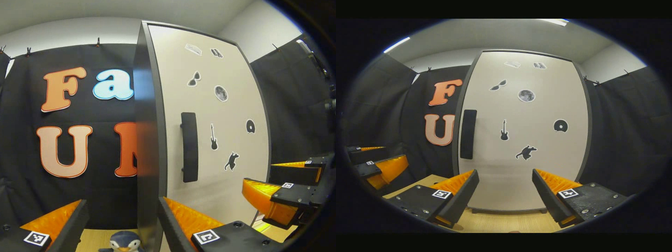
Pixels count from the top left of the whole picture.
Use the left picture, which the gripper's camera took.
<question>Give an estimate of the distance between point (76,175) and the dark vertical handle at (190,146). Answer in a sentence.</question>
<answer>Point (76,175) and the dark vertical handle at (190,146) are 596 mm apart.</answer>
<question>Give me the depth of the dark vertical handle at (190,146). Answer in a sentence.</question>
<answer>Measured from the camera, the dark vertical handle at (190,146) is 260 mm away.</answer>
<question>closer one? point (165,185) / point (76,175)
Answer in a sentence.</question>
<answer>For point (165,185) versus point (76,175), closer to the camera is point (165,185).</answer>
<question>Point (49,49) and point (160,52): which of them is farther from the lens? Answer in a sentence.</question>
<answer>Comparing point (160,52) and point (49,49), the more distant object is point (49,49).</answer>
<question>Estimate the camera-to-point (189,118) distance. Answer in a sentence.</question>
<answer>In camera coordinates, point (189,118) has a depth of 269 mm.</answer>
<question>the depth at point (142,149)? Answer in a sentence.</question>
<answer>Relative to the camera, point (142,149) sits at a depth of 461 mm.</answer>
